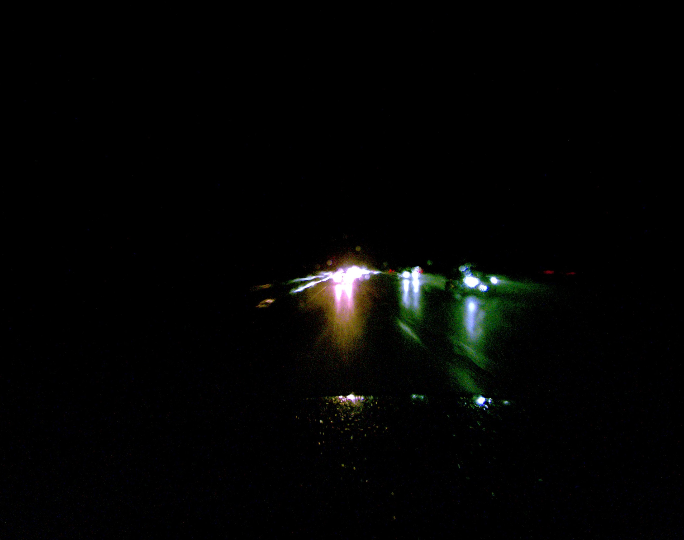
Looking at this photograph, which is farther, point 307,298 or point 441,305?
point 307,298

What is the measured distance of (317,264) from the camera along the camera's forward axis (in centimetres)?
7246

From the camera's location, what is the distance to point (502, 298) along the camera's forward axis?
12.2 metres

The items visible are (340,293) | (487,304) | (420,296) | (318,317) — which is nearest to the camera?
(318,317)

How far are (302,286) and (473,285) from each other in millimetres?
16445

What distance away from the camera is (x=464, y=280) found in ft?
50.2

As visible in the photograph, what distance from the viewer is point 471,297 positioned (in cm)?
1275

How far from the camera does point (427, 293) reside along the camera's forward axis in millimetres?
15625

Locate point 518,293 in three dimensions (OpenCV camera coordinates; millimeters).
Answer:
(10137, 1211, 13895)

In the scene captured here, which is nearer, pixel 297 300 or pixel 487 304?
pixel 487 304

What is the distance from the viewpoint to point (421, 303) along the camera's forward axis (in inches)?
437

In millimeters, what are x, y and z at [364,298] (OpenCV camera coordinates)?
(1225, 1488, 14020)

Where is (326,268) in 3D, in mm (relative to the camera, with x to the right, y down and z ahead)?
(-5327, -1474, 76022)

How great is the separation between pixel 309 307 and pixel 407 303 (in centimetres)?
468

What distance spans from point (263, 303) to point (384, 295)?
24.1 feet

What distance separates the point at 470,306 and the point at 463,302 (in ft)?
3.95

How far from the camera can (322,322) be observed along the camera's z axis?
783 cm

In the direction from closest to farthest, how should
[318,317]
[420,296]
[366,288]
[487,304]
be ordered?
[318,317] < [487,304] < [420,296] < [366,288]

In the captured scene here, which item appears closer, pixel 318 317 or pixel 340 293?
pixel 318 317

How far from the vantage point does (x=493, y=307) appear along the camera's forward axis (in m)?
9.64

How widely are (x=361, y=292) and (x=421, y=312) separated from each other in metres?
8.56

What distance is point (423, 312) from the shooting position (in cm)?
909

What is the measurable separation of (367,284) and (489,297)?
46.4 ft
